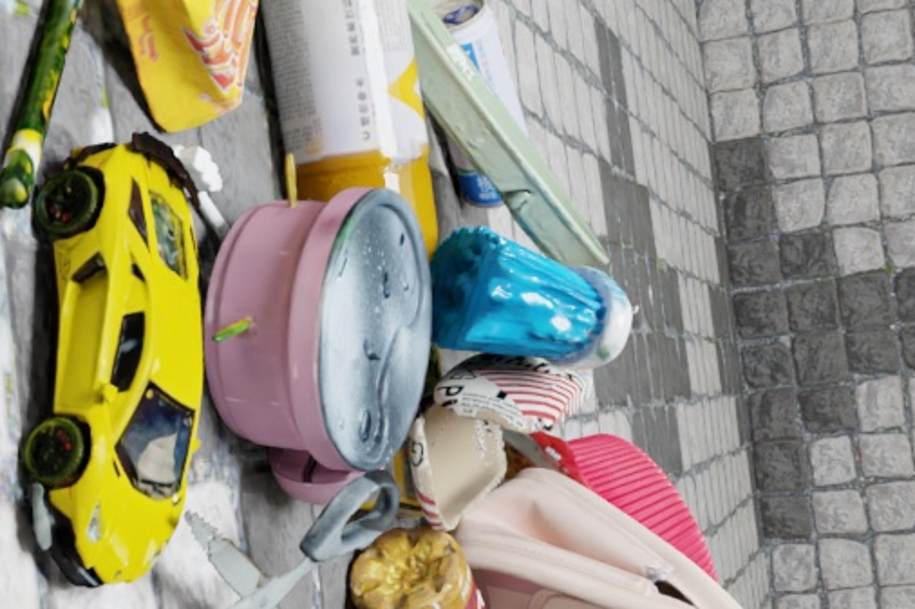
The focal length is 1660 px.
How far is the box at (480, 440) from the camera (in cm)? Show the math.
Opposite edges: (417, 498), (590, 373)
Real size: about 10.7 cm
Size in pixels = sqrt((590 - 417)^2 + (498 - 373)^2) = 213 px
Distance from the camera = focal length * real size / size in pixels = 1660 * 10.7 / 213 = 83.4 cm
